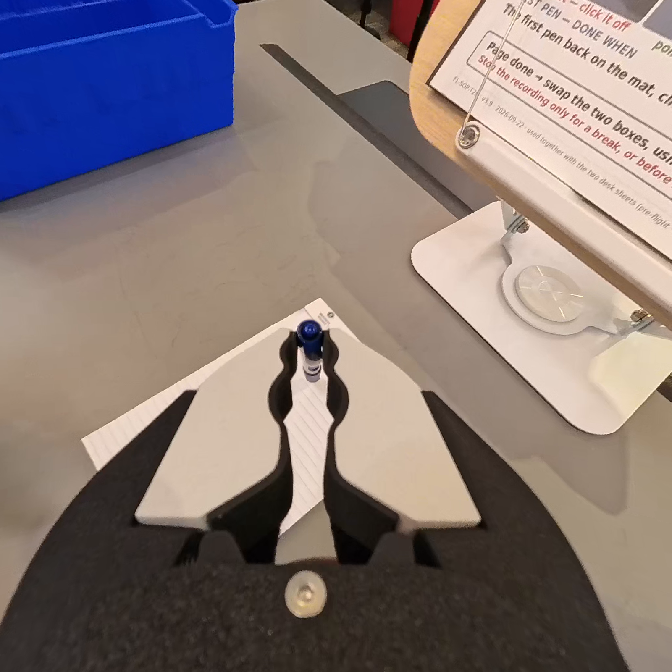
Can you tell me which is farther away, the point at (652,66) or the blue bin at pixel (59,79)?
the blue bin at pixel (59,79)
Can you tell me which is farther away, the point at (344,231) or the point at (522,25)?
the point at (344,231)
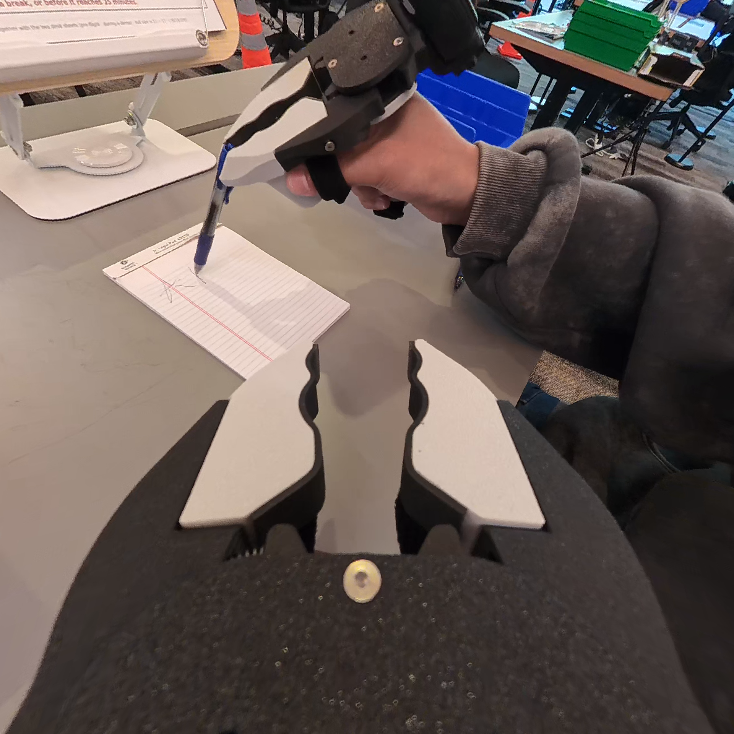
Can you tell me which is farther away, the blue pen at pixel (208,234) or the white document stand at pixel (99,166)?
the white document stand
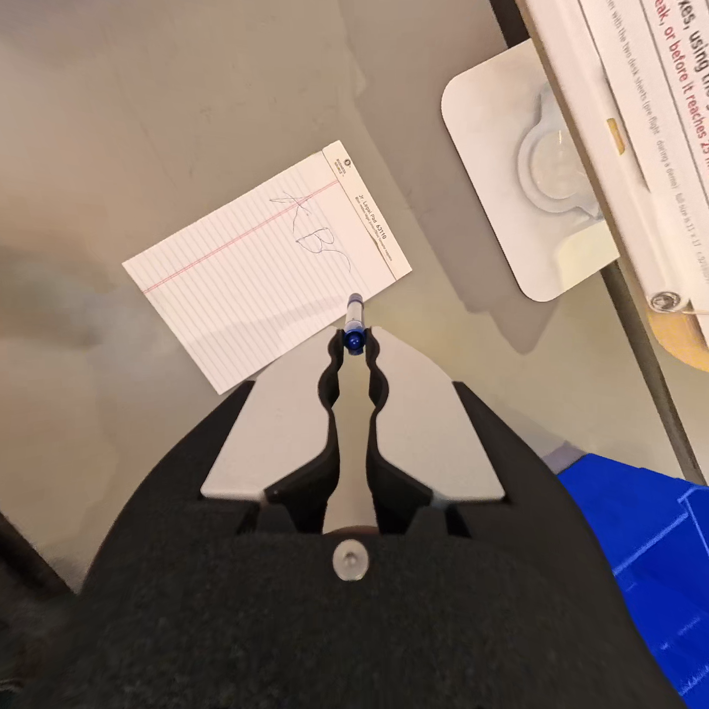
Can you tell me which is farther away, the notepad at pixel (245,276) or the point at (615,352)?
the point at (615,352)
